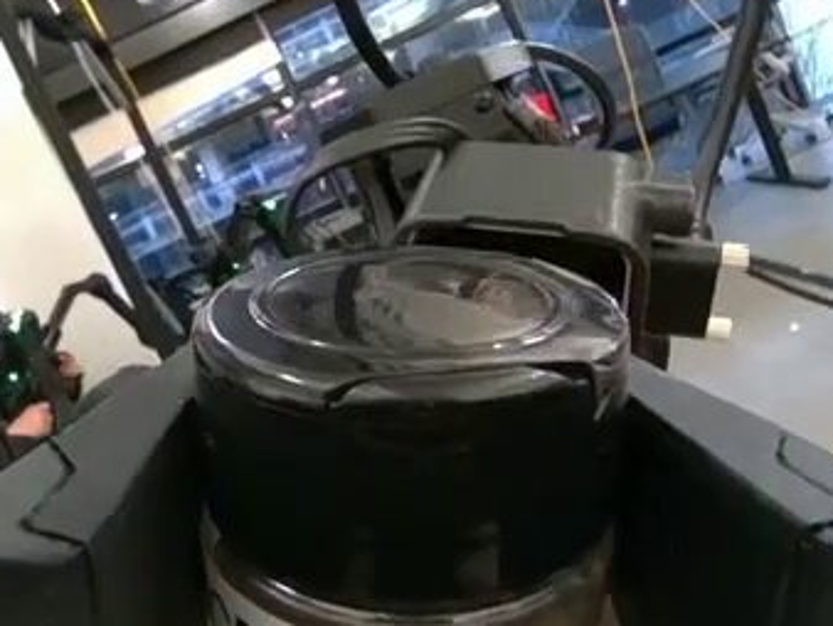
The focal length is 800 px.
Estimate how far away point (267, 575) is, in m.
0.081
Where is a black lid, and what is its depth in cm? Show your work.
Position in the image: (415, 368)
Opposite edges: (211, 444), (613, 410)
Apparent span = sqrt((613 - 211)^2 + (444 - 410)^2) = 403 px
True span: about 4.0 cm
Distance = focal length * true span / apparent span = 800 * 4.0 / 403 = 7.9 cm
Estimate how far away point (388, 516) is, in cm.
7.5
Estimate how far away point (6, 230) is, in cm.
340.6
